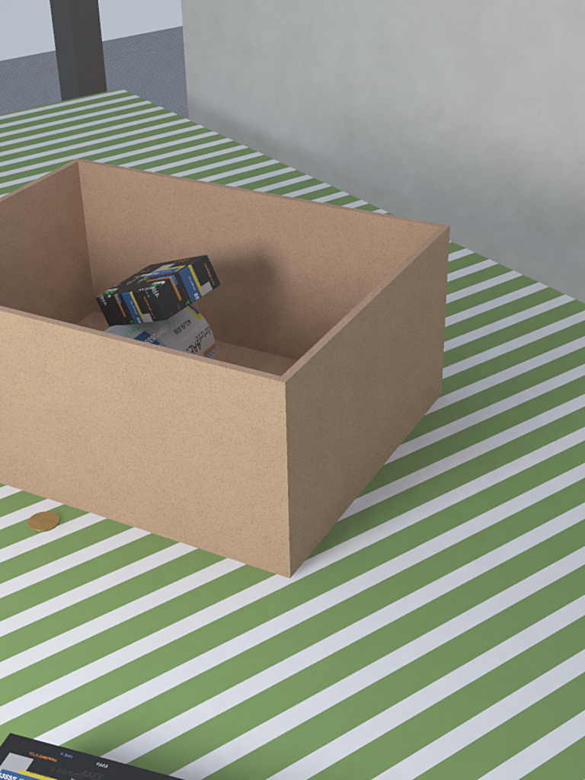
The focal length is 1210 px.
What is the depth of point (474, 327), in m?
1.245
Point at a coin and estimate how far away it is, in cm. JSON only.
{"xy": [43, 521], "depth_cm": 96.8}
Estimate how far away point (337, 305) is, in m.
1.133
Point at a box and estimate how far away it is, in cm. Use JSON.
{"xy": [158, 291], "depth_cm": 101.5}
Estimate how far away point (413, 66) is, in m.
1.590
